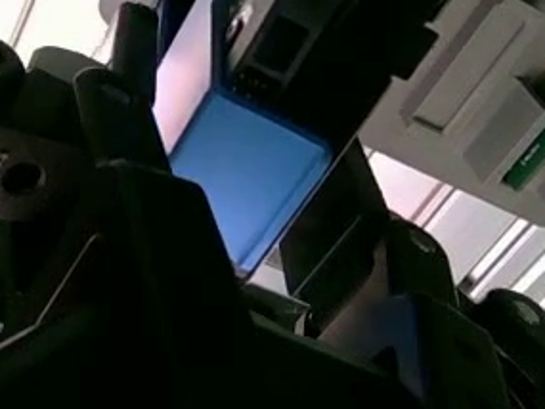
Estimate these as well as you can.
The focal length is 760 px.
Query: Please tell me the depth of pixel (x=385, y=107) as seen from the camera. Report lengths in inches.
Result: 11.1 inches
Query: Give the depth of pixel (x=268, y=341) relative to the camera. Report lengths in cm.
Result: 8.7 centimetres
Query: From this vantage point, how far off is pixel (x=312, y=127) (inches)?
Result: 4.7 inches
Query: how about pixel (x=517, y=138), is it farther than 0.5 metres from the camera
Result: Nope
